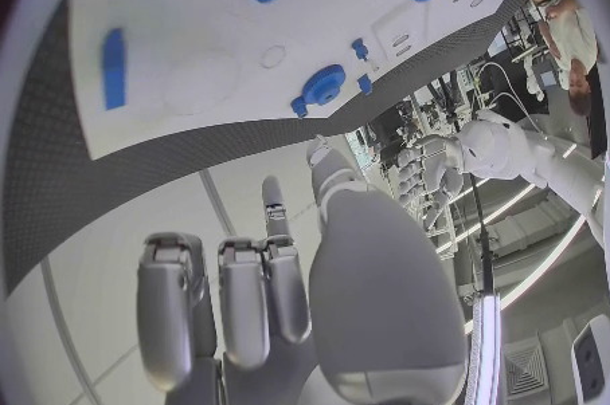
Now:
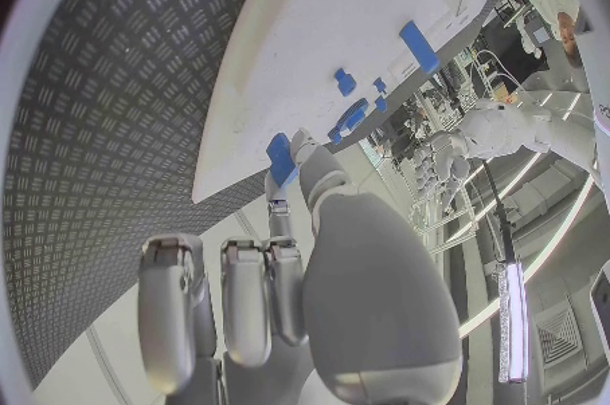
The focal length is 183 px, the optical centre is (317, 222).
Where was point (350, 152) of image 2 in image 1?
[334, 143]
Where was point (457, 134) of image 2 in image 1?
[453, 142]
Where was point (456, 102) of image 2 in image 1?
[453, 116]
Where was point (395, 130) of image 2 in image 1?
[387, 135]
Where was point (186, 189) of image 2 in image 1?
[84, 136]
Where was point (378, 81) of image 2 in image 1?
[358, 42]
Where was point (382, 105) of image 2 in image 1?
[366, 86]
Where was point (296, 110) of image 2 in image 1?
[220, 42]
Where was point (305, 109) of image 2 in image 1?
[237, 44]
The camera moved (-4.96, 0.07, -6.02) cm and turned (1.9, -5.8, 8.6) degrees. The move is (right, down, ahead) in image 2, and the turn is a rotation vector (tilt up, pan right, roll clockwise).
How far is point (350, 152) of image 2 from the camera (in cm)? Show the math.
Match in image 1: (334, 143)
Lens distortion: too large to triangulate
Depth by eye: about 139.7 cm
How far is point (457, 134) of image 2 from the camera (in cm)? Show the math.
Match in image 1: (453, 142)
Lens distortion: too large to triangulate
Depth by eye: about 29.5 cm
